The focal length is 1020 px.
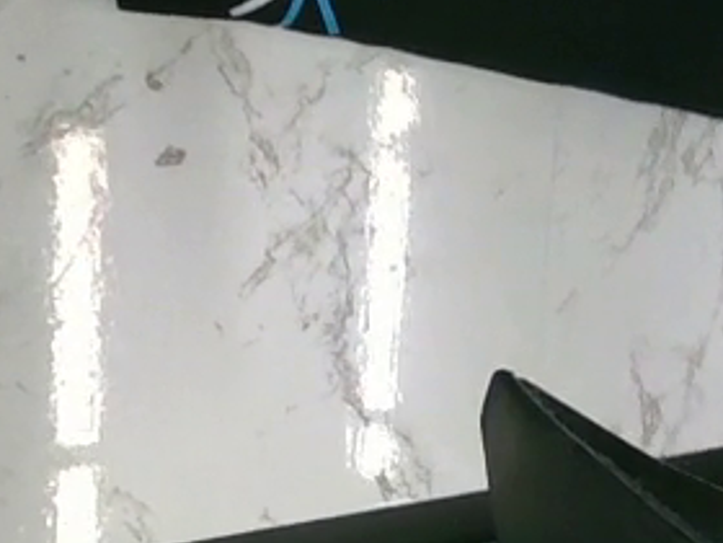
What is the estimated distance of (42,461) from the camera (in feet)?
1.070

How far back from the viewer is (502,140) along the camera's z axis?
16.07 inches

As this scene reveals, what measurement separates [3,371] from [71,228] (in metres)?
0.051

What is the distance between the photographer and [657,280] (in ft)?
1.541

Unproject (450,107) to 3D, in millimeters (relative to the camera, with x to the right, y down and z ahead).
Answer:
(33, -62, 392)

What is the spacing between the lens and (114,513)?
34.4 centimetres

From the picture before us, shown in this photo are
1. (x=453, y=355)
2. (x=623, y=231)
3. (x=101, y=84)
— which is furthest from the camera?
(x=623, y=231)

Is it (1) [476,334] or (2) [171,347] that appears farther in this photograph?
(1) [476,334]

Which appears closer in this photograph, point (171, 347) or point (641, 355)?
point (171, 347)

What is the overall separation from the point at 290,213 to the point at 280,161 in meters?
0.019

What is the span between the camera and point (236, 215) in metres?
0.350

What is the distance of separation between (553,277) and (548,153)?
5.2 centimetres

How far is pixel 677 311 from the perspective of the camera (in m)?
0.481

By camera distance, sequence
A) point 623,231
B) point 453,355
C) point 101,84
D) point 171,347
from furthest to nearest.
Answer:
1. point 623,231
2. point 453,355
3. point 171,347
4. point 101,84

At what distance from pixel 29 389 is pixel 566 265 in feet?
0.755

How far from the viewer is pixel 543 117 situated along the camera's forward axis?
0.417 m

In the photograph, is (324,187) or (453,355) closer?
(324,187)

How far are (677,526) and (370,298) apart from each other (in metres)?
0.295

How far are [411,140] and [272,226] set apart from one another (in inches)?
2.57

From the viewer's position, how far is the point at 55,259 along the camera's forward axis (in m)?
0.317

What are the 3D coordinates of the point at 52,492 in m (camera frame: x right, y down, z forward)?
(-0.104, 0.074, 0.330)

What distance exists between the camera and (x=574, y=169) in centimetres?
43.1

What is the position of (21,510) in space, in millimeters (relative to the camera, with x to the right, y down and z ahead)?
(-113, 80, 325)
